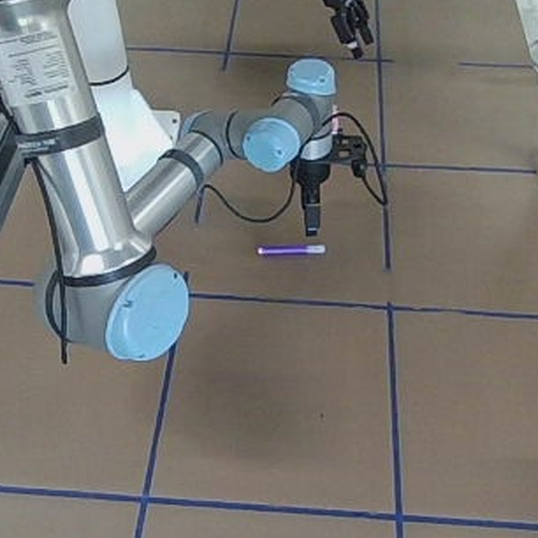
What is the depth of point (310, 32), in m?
1.777
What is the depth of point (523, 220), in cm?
137.0
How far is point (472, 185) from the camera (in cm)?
143.1
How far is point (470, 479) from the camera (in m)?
1.044
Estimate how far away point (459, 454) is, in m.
1.069
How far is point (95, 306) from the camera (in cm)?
74.5
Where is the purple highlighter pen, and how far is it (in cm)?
(319, 248), 131.5 cm
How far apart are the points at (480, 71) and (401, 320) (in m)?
0.826
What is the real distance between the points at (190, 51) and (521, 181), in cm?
90.6
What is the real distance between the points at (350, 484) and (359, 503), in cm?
3.2
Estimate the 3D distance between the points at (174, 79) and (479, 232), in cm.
84.9
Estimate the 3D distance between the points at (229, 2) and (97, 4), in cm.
80.5
